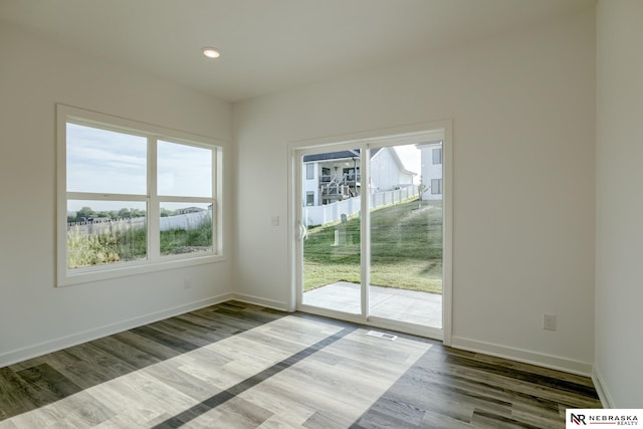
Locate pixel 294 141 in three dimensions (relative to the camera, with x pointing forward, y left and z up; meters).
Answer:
(4.00, 0.33, 0.90)

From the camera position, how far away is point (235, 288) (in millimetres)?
4609

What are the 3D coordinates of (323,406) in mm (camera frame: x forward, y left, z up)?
(2100, -10, -1242)

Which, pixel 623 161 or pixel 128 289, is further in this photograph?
pixel 128 289

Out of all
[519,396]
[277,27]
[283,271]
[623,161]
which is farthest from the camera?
[283,271]

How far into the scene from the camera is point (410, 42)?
292 cm

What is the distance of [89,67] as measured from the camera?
10.3 ft

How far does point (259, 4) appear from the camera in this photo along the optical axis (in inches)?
93.8

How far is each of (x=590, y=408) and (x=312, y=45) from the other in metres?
3.41

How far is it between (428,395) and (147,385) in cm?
199

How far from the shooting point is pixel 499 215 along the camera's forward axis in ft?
9.16

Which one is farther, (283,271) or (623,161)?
(283,271)

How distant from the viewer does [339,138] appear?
3.66 meters

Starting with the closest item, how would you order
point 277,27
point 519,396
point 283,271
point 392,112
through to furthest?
1. point 519,396
2. point 277,27
3. point 392,112
4. point 283,271

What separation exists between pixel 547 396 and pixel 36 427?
10.4 ft

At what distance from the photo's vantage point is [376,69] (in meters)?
3.41

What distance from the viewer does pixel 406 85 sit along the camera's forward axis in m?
3.23

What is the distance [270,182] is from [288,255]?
0.98 metres

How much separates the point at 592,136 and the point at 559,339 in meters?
1.58

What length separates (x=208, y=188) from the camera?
446 cm

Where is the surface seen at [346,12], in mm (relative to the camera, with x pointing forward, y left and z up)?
(2484, -188, 1546)

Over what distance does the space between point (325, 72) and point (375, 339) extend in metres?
2.84
